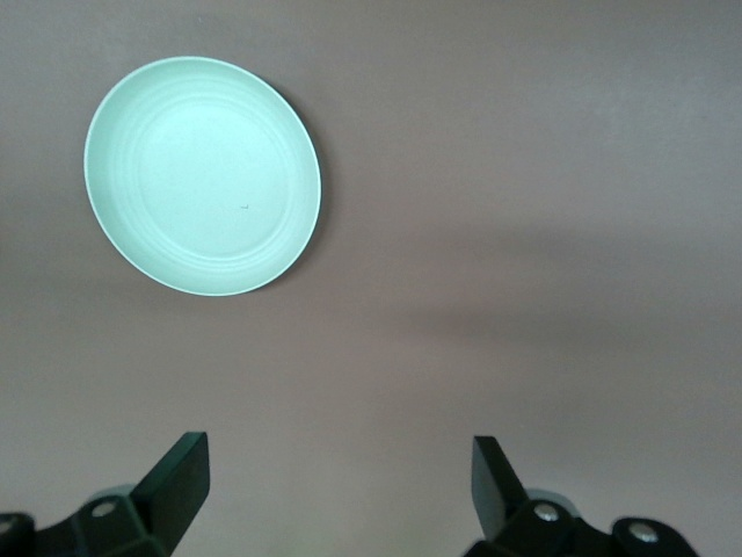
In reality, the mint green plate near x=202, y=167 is 8.9 inches wide.
